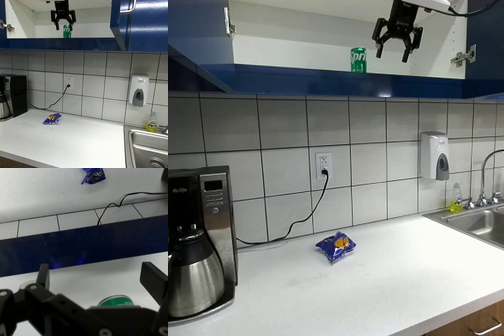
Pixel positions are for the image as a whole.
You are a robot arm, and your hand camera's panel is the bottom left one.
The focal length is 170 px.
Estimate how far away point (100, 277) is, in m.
0.229
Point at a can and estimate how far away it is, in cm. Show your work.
Location: (117, 302)
Edges: (99, 301), (132, 300)
Span in pixels = √((132 - 99)² + (301 - 300)²) = 33 px
True span ≈ 4.9 cm
Depth = focal length × true span / span in pixels = 170 × 4.9 / 33 = 25.2 cm
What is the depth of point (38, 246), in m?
0.236
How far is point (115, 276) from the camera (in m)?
0.231
